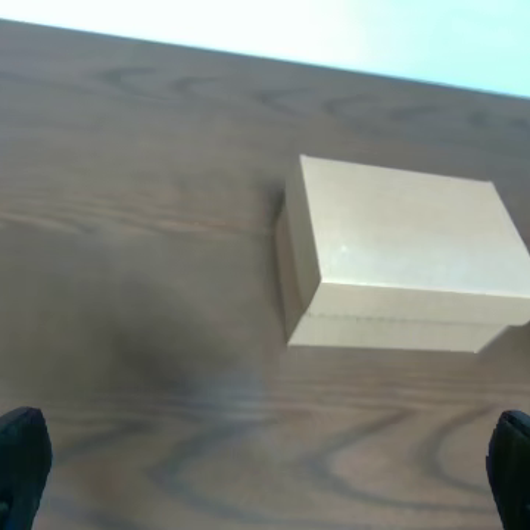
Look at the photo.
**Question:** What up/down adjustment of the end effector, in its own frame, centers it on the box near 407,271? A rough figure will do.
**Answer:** Down 0.09 m

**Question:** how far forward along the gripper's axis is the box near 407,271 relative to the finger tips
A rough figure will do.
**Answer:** 0.25 m

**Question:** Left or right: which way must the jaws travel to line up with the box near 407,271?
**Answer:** Right

